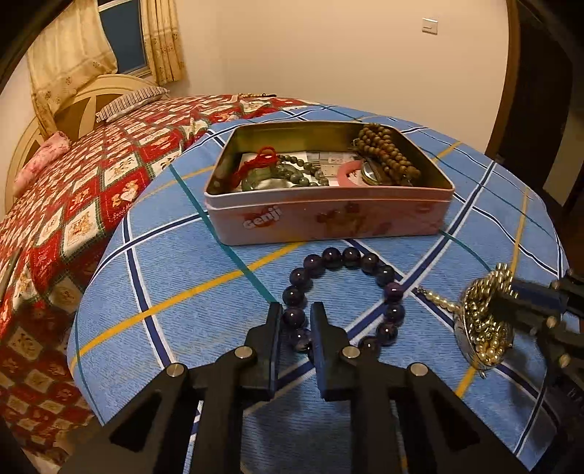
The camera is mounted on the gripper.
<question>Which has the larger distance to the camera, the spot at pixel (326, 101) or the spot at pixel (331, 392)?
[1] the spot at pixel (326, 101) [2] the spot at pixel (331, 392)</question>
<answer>1</answer>
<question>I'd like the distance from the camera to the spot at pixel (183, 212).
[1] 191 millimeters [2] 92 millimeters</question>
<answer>1</answer>
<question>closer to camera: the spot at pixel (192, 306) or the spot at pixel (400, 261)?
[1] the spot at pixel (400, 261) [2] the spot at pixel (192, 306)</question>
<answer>2</answer>
